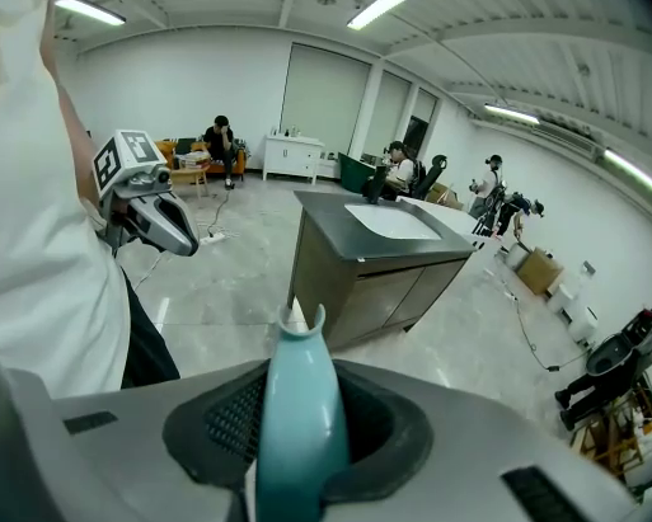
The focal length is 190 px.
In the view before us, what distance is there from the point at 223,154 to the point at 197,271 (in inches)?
84.98

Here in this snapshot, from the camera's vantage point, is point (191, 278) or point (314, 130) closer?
point (191, 278)

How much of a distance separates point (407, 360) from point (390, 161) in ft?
7.406

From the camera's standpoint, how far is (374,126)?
356.6 cm

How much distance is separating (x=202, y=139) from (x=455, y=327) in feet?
14.205

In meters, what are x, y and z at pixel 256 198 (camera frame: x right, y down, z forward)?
(-0.945, -0.860, 2.446)

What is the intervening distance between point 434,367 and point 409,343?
0.230 m

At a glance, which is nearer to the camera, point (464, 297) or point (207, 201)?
point (464, 297)

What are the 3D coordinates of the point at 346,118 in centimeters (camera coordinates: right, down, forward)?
(46.3, -283.2, 334.2)

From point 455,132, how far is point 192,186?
5719mm

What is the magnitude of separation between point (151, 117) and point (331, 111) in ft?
10.877

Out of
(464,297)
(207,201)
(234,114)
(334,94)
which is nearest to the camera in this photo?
(464,297)

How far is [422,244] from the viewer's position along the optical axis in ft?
2.243

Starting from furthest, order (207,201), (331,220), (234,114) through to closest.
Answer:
1. (234,114)
2. (207,201)
3. (331,220)

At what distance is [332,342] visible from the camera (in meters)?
0.832

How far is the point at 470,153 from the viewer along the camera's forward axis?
4.138m

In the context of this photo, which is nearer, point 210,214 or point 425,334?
point 425,334

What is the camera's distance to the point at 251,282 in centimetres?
131.0

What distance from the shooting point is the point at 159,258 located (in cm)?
122.8

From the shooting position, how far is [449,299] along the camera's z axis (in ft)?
5.634

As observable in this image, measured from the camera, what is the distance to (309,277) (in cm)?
86.6

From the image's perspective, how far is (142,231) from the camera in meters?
0.187

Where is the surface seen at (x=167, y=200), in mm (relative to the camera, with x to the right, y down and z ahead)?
(-232, -92, 221)
